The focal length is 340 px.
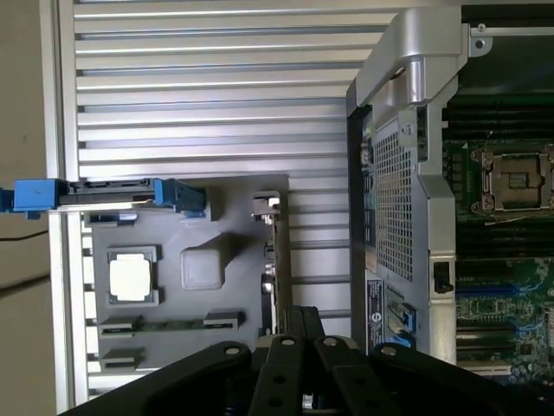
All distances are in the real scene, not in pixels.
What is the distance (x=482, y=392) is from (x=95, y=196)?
22.9cm

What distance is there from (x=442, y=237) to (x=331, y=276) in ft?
0.609

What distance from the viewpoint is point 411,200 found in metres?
0.234

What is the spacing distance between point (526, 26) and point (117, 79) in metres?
0.373

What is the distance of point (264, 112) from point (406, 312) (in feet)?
0.821

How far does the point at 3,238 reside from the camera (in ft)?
3.910

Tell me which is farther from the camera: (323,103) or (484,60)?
(323,103)

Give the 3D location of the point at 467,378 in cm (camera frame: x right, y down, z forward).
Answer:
(5.1, 4.5, 9.1)

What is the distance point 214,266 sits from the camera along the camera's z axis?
0.236 meters

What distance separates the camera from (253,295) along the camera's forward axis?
0.375m

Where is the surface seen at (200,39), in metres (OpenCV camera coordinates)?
(-0.085, -0.190, 0.375)

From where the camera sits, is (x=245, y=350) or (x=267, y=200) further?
(x=267, y=200)

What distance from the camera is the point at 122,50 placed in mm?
376

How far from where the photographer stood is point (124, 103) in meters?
0.377

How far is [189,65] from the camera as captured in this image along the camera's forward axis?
0.376m

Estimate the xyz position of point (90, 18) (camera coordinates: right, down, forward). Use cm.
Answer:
(-20.9, -21.5, 37.7)

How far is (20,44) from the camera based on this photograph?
1.199 meters

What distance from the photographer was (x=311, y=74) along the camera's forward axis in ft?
1.234

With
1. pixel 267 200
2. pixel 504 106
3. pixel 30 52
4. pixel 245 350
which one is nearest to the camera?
pixel 245 350

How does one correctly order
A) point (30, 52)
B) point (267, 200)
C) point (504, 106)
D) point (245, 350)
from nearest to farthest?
point (245, 350) < point (267, 200) < point (504, 106) < point (30, 52)

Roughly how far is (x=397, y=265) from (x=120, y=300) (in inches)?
11.15

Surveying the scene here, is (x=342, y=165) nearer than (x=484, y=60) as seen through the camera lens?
No

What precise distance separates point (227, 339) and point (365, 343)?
0.149 m
